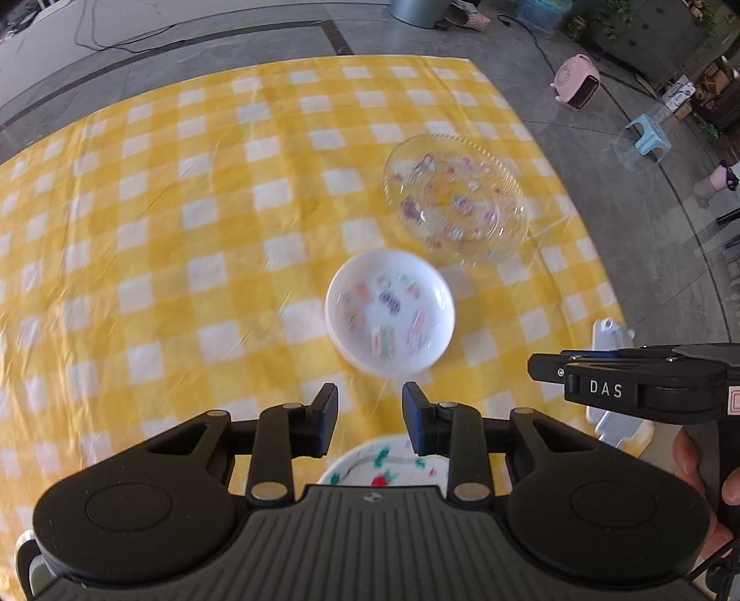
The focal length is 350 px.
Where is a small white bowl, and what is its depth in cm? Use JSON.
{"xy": [390, 310], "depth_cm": 26.9}
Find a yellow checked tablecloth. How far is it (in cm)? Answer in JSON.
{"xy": [162, 231], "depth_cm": 25.0}
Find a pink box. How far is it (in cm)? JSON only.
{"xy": [578, 81], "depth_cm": 101.7}
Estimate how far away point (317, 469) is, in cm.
22.6
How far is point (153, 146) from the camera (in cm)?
27.0
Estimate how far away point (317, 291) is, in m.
0.264
